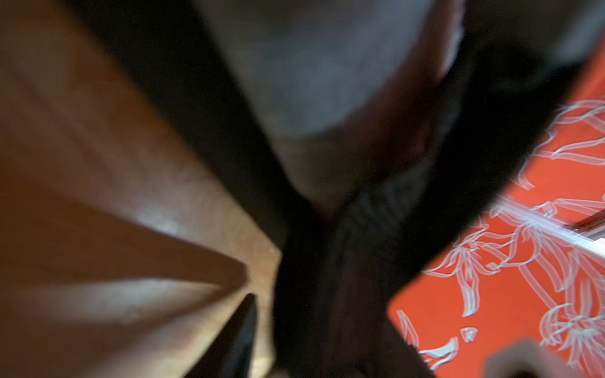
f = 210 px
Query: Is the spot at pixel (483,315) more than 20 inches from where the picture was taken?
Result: Yes.
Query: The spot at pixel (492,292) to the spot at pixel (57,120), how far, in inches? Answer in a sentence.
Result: As the crow flies, the spot at pixel (492,292) to the spot at pixel (57,120) is 37.6 inches.
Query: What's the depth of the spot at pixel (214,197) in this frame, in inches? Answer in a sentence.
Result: The spot at pixel (214,197) sits 2.7 inches from the camera.
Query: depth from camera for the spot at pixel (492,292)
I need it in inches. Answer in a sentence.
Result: Along the camera's viewing axis, the spot at pixel (492,292) is 26.2 inches out.
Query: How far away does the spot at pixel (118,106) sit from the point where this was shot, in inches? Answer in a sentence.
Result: The distance between the lens and the spot at pixel (118,106) is 1.7 inches.
